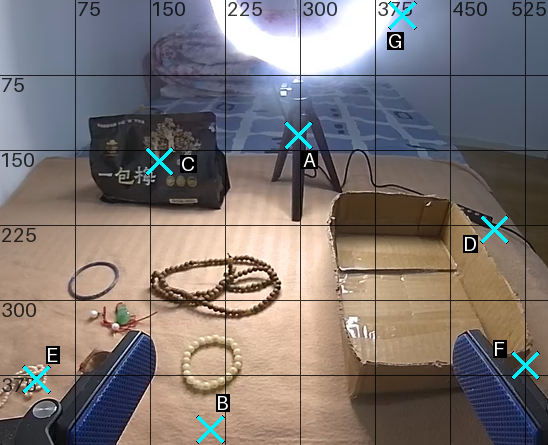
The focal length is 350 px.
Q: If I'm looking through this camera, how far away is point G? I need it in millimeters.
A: 1412
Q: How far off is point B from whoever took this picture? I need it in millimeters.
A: 253
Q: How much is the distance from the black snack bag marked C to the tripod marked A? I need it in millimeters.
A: 219
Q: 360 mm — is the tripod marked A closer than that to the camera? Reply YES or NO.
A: NO
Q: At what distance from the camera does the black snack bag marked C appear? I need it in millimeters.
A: 531
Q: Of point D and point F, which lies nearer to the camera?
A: point F
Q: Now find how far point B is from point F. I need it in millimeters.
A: 313
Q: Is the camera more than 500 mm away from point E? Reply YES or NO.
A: NO
